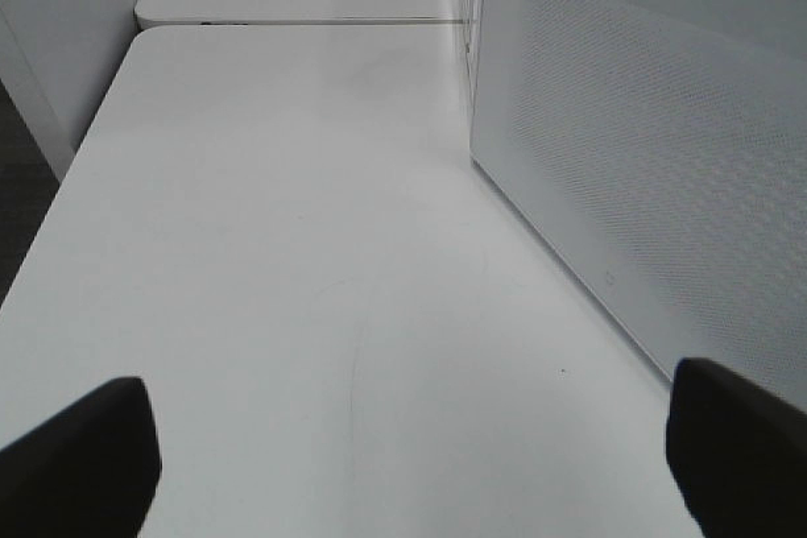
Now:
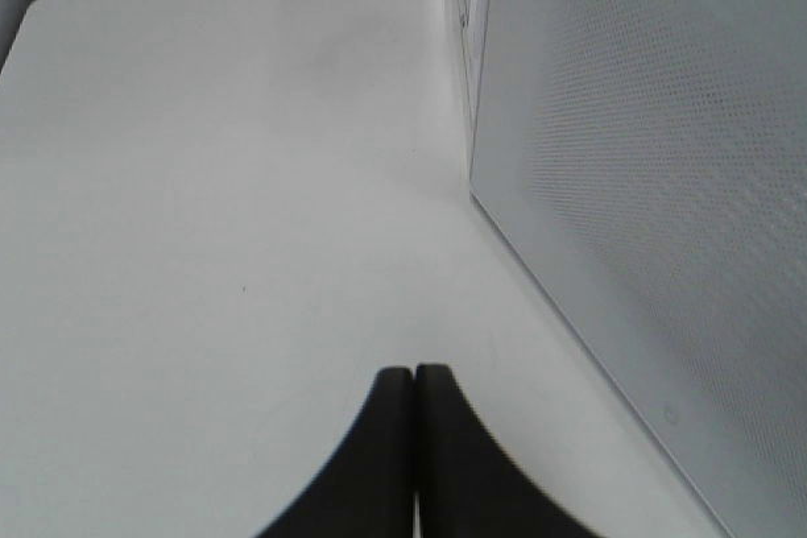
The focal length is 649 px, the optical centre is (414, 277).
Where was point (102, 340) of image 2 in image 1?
[197, 250]
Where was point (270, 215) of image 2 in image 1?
[320, 175]
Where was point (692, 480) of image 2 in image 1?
[626, 333]
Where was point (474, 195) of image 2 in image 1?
[473, 158]
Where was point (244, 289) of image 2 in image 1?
[301, 220]
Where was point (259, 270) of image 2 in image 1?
[312, 209]
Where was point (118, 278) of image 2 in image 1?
[207, 213]
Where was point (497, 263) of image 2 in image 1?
[490, 206]
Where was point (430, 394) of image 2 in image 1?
on the gripper
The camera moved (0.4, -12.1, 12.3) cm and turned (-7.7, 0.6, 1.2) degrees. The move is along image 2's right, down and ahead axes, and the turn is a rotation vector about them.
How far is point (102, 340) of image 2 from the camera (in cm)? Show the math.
Same point in image 1: (197, 250)
Lens distortion: small
Without the rotation = (197, 250) rotated by (7.7, -0.6, -1.2) degrees = (185, 166)
Parallax in y = 166 - 340 = -174 px
Pixels from centre = 166 - 277 = -111 px
Depth = (focal length * move down - pixels from centre * move ahead) / parallax = (649 * (-12.1) - (-111) * 12.3) / (-174) = (-7852.9 - (-1365.3)) / (-174) = -6487.6 / (-174) = 37.3 cm
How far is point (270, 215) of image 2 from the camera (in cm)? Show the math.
Same point in image 1: (320, 175)
Lens distortion: small
Without the rotation = (320, 175) rotated by (7.7, -0.6, -1.2) degrees = (307, 85)
Parallax in y = 85 - 215 = -130 px
Pixels from centre = 85 - 277 = -192 px
Depth = (focal length * move down - pixels from centre * move ahead) / parallax = (649 * (-12.1) - (-192) * 12.3) / (-130) = (-7852.9 - (-2361.6)) / (-130) = -5491.3 / (-130) = 42.2 cm
